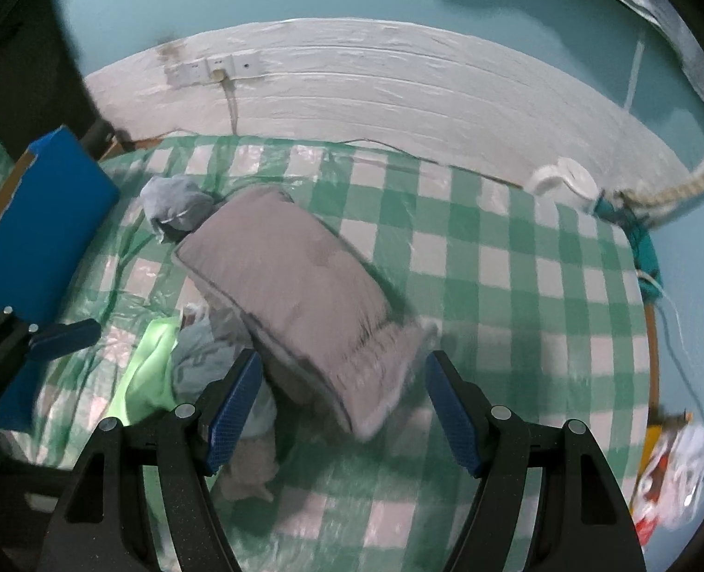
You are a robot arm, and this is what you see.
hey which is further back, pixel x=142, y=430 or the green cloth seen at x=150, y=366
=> The green cloth seen at x=150, y=366 is the more distant one.
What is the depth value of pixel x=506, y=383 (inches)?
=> About 7.3 inches.
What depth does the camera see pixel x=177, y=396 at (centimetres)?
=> Somewhere near 11.8 centimetres.
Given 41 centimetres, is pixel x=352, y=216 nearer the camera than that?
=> yes
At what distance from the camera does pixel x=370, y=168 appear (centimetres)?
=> It's about 24.0 centimetres away.
